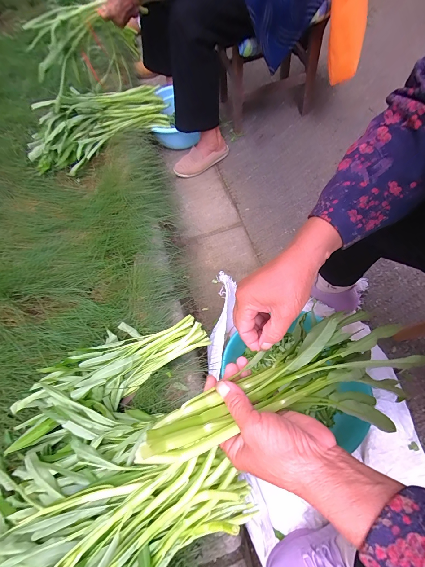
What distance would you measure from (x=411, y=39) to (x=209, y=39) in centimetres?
136.1

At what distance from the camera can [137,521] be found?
36.0 cm

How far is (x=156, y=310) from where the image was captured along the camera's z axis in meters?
0.602

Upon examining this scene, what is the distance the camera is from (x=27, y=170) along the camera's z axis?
103.7 cm

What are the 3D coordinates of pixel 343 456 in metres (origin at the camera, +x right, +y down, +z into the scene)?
(0.106, 0.139, 0.198)

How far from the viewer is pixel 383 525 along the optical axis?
0.154m

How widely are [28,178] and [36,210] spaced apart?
162 millimetres

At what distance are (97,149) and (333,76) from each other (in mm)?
827

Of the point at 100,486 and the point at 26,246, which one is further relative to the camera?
the point at 26,246

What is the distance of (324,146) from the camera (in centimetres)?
102.1

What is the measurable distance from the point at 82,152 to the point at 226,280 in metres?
0.738

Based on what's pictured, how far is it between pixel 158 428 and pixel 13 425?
54.8 cm

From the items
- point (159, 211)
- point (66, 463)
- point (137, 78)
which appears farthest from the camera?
point (137, 78)

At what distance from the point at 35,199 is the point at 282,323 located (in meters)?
1.044

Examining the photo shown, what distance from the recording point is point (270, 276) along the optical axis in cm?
26.5

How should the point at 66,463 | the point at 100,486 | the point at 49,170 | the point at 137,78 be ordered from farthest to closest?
the point at 137,78, the point at 49,170, the point at 66,463, the point at 100,486

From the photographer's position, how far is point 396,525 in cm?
15.2

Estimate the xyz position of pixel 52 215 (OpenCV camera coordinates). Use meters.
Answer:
(-0.541, -0.227, 0.927)

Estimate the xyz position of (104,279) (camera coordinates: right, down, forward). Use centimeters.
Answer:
(-28.8, -0.6, 71.9)

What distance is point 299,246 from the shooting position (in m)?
0.267

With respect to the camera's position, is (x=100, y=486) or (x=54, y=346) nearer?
(x=100, y=486)

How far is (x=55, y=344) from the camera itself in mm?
659
